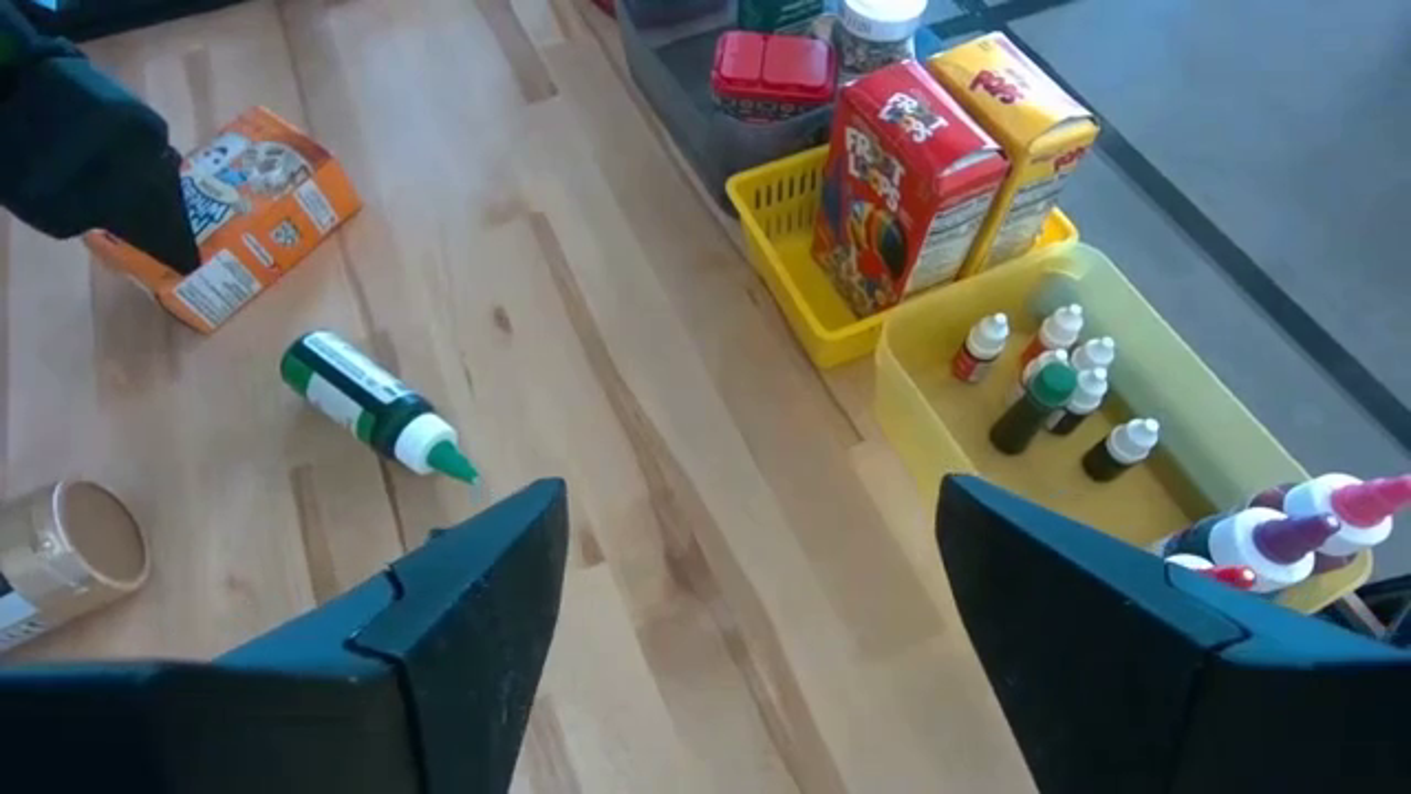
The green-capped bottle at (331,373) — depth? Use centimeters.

Roughly 35.1 centimeters

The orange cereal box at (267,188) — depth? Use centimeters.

Roughly 39.7 centimeters

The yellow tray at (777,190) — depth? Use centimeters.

Roughly 39.6 centimeters

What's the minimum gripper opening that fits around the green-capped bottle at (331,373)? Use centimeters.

Roughly 3.2 centimeters

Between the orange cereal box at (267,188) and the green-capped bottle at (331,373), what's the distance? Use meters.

Roughly 0.129 meters

